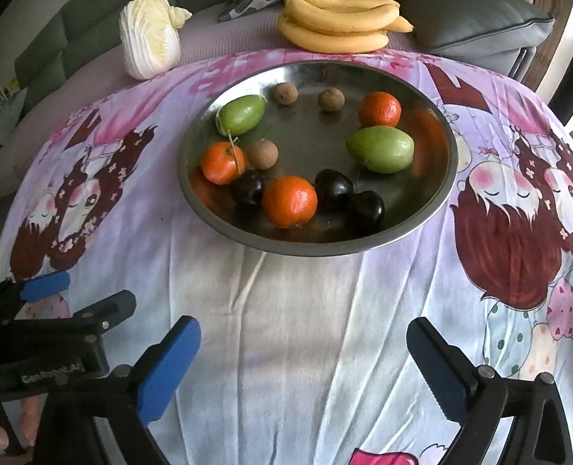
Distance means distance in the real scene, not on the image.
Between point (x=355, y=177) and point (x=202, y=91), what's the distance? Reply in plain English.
Somewhere around 24.1 centimeters.

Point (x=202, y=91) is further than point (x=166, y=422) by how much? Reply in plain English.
About 15.4 centimeters.

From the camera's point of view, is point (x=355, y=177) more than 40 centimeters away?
no

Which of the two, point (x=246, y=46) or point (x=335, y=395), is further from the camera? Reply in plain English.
Point (x=246, y=46) is the more distant one.

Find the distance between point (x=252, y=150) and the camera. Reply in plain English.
Approximately 20.2 centimeters.

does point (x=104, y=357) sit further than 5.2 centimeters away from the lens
yes

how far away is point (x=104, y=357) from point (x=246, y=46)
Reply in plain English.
That's roughly 49.5 centimeters.

